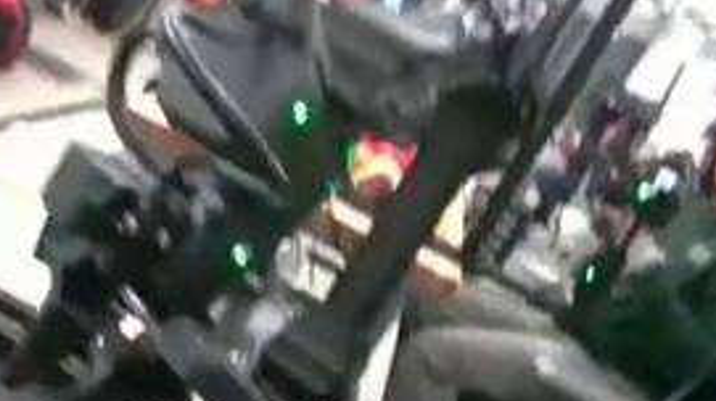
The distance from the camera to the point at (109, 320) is 431 mm.
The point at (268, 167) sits 407 mm from the camera.
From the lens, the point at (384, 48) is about 456 mm away.
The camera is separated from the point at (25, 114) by 3817 mm.
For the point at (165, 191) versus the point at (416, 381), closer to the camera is the point at (165, 191).
